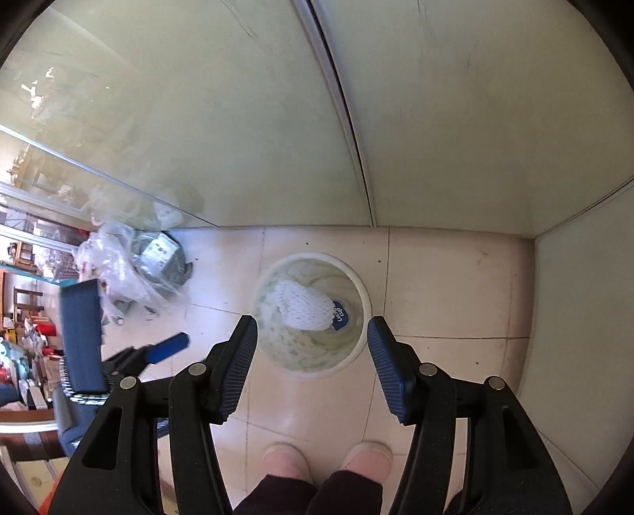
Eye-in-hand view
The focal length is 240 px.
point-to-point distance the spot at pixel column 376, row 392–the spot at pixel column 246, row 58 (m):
0.533
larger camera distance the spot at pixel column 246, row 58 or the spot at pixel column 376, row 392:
spot at pixel column 376, row 392
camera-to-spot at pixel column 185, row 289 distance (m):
0.596
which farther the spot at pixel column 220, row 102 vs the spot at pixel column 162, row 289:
spot at pixel column 162, row 289
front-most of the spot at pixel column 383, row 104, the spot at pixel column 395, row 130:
spot at pixel column 383, row 104
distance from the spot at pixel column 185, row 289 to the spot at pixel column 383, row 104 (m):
0.632
